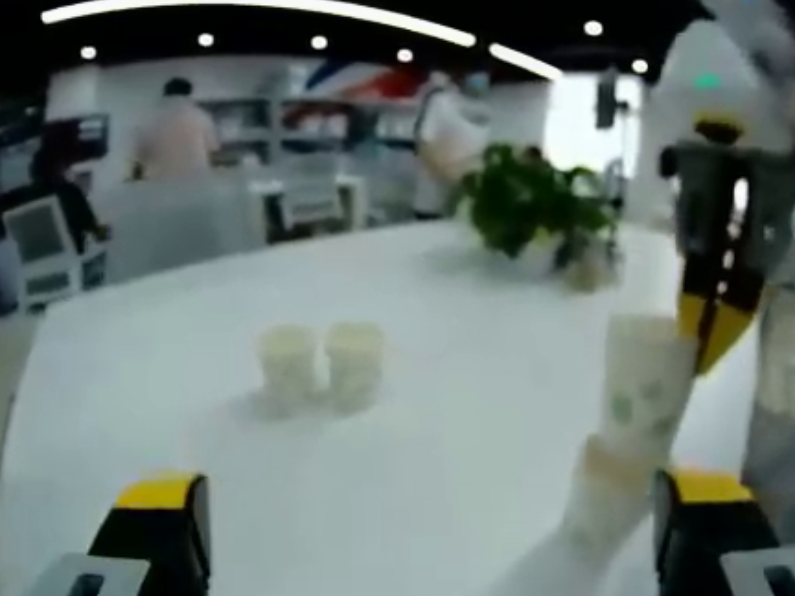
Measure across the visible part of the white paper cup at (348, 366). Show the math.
Actual size ≈ 5.6 cm
Endpoints: (330, 366), (381, 366)
Apparent size = 381 − 330 = 51 px
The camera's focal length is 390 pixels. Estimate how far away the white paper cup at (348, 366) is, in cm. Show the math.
Depth = focal length × actual size ÷ apparent size = 390 × 5.6 ÷ 51 = 42.8 cm
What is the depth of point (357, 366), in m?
0.412
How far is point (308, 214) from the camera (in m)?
2.881
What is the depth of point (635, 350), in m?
0.195
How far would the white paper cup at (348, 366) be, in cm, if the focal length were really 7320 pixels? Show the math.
Depth = focal length × actual size ÷ apparent size = 7320 × 5.6 ÷ 51 = 803.8 cm
